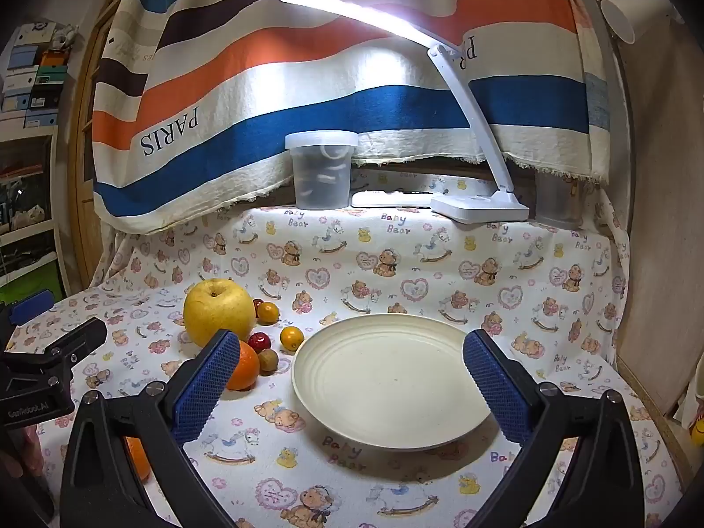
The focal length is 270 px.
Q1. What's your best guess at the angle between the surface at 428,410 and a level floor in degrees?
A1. 2

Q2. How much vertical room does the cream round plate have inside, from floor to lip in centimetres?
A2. 2

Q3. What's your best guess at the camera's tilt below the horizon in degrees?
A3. 19

